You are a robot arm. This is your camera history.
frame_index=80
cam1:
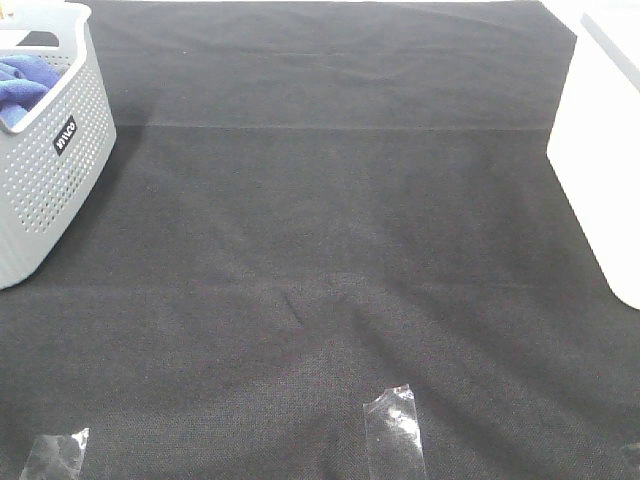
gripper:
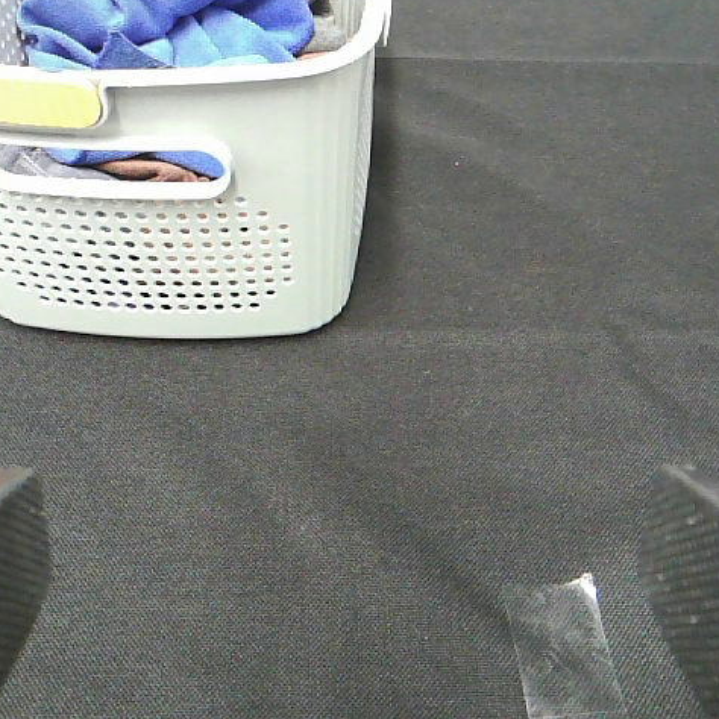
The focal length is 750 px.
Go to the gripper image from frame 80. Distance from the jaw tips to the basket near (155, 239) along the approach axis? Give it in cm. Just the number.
28

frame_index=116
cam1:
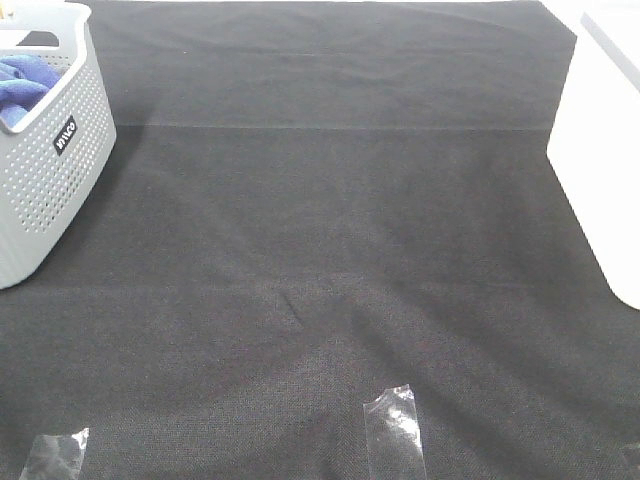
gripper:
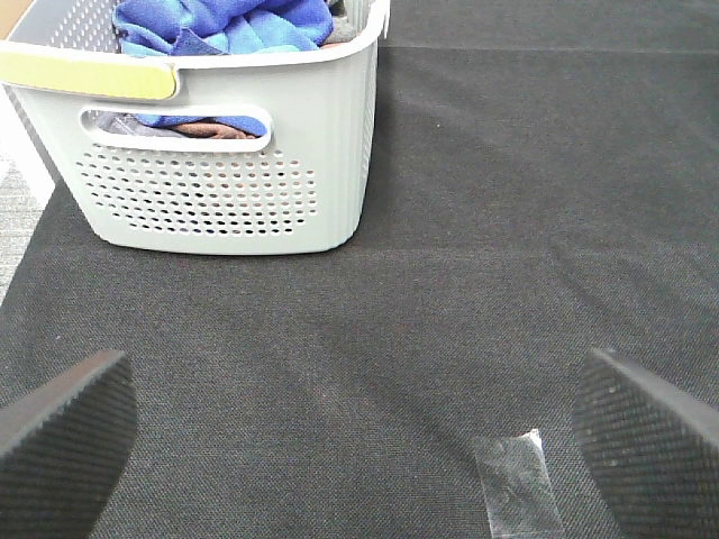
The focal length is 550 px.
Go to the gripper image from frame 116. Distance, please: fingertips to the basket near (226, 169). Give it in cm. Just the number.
29

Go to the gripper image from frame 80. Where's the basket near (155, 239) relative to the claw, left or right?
left

